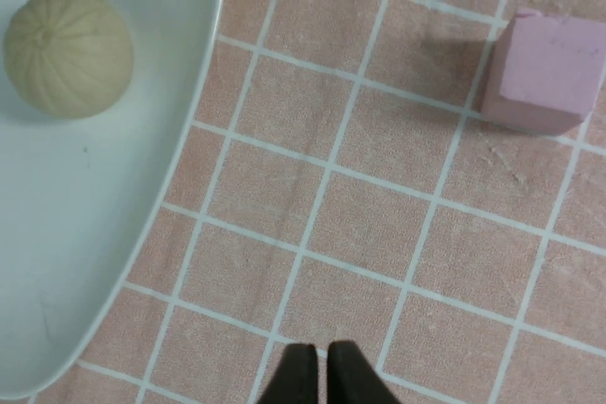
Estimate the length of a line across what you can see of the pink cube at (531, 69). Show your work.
Actual size ≈ 3.9 cm
Edge pixels: (493, 61), (599, 84)
Apparent size = √((599 - 493)² + (84 - 61)²) = 108 px
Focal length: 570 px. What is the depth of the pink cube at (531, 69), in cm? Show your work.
Distance from the camera = focal length × actual size / apparent size = 570 × 3.9 / 108 = 20.6 cm
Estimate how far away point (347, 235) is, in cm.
25.4
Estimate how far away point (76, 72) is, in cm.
22.9
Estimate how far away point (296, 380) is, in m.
0.10
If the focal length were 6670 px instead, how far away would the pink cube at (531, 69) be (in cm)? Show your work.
Distance from the camera = focal length × actual size / apparent size = 6670 × 3.9 / 108 = 240.9 cm
